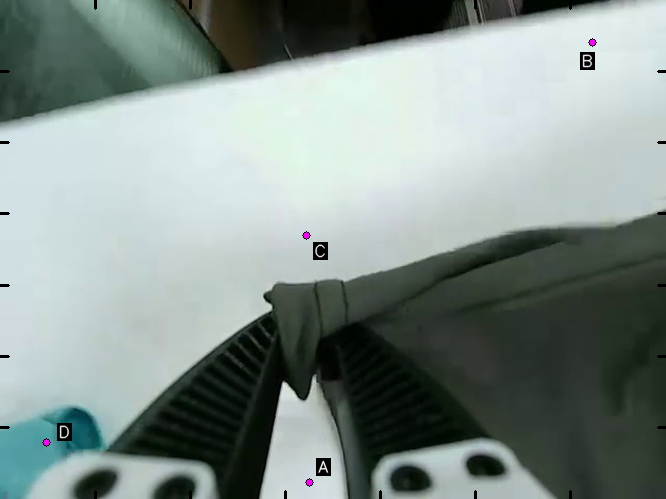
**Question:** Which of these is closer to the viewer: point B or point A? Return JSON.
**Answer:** {"answer": "point A"}

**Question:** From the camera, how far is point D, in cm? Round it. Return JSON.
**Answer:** {"answer_cm": 23}

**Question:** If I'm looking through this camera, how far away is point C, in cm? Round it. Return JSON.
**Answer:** {"answer_cm": 28}

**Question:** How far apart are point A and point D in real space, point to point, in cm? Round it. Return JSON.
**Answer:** {"answer_cm": 13}

